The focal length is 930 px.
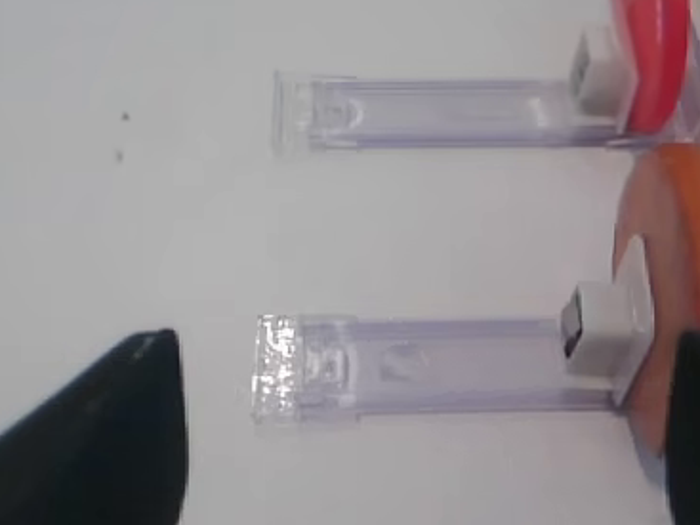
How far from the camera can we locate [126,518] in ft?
0.337

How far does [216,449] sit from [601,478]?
129mm

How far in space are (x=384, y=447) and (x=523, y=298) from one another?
0.076 metres

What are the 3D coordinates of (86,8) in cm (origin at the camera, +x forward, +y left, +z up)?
(43.0, 12.1, 11.7)

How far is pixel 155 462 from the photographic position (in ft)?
0.361

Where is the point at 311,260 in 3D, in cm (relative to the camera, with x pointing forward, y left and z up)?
(36.2, 1.5, 0.1)

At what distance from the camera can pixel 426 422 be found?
0.329 m

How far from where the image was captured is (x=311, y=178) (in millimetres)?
380

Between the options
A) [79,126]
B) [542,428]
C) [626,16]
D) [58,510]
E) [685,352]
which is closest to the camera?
[58,510]

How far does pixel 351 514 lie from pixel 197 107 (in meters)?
0.181

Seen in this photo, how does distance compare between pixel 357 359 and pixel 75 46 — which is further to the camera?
pixel 75 46

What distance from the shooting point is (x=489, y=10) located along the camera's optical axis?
421 millimetres

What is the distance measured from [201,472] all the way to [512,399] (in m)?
0.107

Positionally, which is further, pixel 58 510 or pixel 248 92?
pixel 248 92

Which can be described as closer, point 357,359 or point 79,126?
point 357,359

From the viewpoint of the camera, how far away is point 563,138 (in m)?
0.384

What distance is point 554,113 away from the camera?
1.282ft

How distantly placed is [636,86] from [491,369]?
122 millimetres

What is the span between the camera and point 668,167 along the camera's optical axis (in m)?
0.267

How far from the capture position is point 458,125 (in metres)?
0.390

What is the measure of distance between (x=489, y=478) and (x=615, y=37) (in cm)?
17.2

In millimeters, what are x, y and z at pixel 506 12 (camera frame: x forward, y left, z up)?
(420, -72, 115)

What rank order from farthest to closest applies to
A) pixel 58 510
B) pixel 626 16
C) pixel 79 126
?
pixel 79 126, pixel 626 16, pixel 58 510
